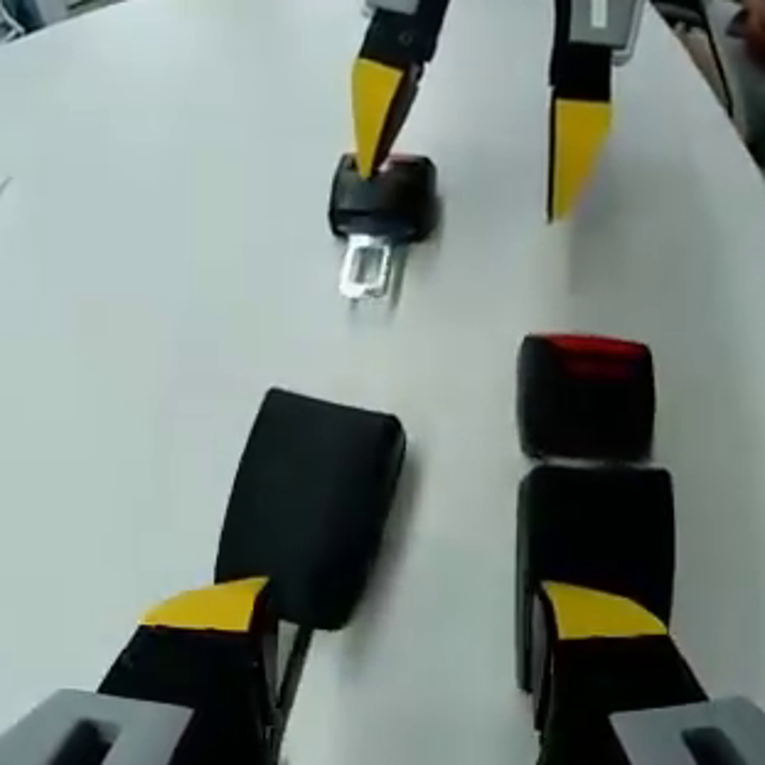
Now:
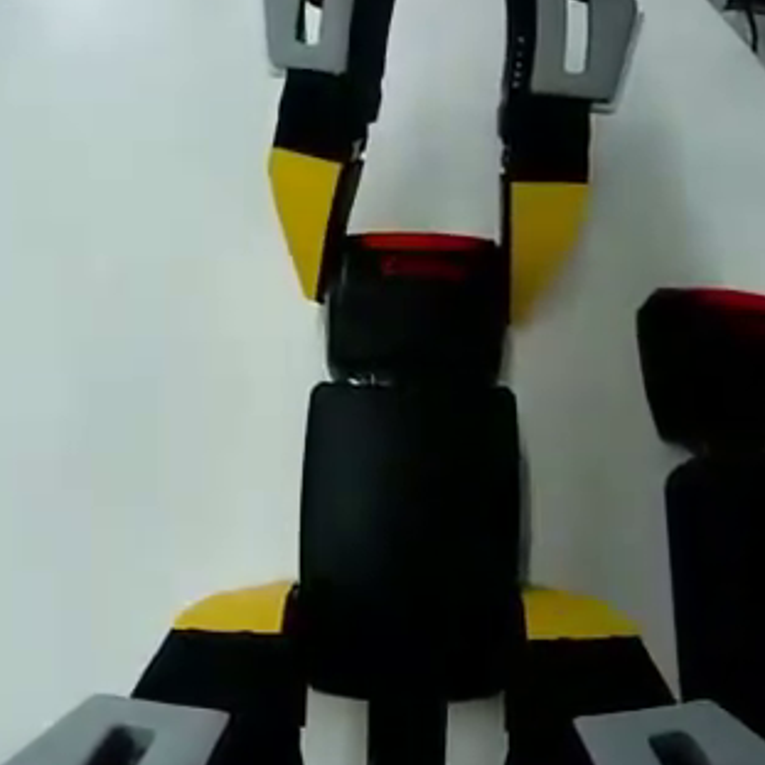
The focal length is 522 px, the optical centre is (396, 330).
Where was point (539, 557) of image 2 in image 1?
[410, 529]
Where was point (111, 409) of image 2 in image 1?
[128, 390]
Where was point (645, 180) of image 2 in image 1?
[572, 239]
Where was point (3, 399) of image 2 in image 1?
[49, 377]
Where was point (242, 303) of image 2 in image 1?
[229, 323]
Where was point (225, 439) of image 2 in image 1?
[202, 418]
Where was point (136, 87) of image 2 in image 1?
[173, 137]
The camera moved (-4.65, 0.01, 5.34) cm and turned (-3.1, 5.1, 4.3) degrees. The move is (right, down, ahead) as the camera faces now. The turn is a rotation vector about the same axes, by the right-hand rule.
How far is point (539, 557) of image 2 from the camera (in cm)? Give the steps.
Same point in image 1: (410, 529)
Lens distortion: too large to triangulate
Depth ≈ 13.3 cm
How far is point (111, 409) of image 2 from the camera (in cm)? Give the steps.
Same point in image 1: (128, 390)
Lens distortion: too large to triangulate
Depth ≈ 15.6 cm
